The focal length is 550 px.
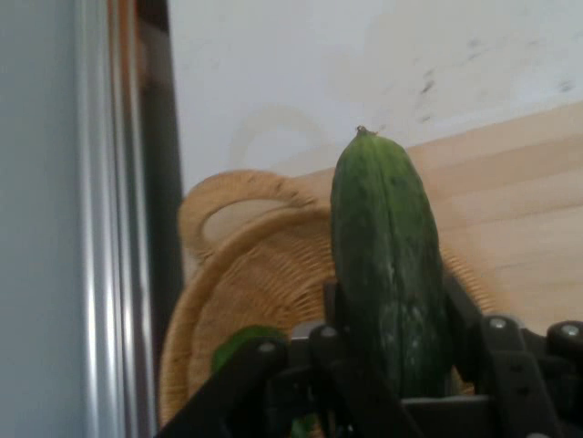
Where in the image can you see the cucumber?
(388, 274)

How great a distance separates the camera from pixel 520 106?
0.396 m

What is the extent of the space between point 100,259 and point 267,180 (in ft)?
0.590

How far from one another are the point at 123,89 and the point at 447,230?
0.340 m

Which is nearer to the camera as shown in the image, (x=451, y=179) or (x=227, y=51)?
(x=451, y=179)

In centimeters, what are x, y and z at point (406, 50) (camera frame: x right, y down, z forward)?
(9.2, -13.5, 44.5)

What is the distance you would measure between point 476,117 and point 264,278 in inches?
7.91

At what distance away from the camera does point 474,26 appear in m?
0.422

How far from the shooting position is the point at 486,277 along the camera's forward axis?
15.37 inches

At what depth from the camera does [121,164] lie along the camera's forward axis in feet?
1.715

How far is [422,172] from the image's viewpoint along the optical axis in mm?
422

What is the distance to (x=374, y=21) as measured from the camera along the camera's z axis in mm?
463

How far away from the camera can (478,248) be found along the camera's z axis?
1.298ft

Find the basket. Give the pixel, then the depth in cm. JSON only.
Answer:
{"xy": [246, 293], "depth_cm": 43.5}

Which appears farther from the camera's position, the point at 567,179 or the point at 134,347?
the point at 134,347

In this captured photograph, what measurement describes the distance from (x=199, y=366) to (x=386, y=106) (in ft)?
0.838

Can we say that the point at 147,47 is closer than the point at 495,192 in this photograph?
No

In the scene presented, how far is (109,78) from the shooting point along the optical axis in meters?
0.543

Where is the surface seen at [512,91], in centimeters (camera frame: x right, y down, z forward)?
(15.9, -9.1, 40.1)
